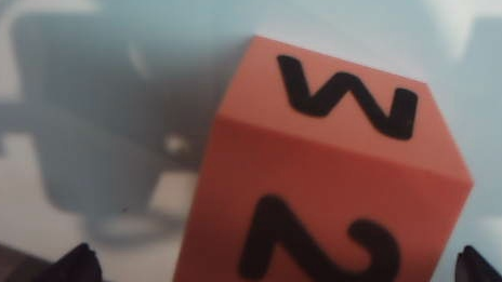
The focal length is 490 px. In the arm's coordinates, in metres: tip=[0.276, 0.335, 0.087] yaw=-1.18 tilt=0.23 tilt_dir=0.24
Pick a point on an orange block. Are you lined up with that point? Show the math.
Orange block: at (334, 187)
Spot straight below the gripper: (281, 242)
Gap right in the image ≈ 0.011 m
Gap up in the image ≈ 0.014 m
Image right, in the arm's axes = (cos(yaw), sin(yaw)) = (cos(-1.18), sin(-1.18)) = (0.381, -0.925)
Image up, in the arm's axes = (-sin(yaw), cos(yaw)) = (0.925, 0.381)
Move = gap right × image right + gap up × image up = 0.011 × (0.381, -0.925) + 0.014 × (0.925, 0.381) = (0.017, -0.005) m
Goal = tip + move = (0.276, 0.335) + (0.017, -0.005) = (0.293, 0.330) m
Length of the move = √(0.017² + (-0.005)²) = 0.018 m
Lined up (within 0.02 m)? 0.018 < 0.02, so yes
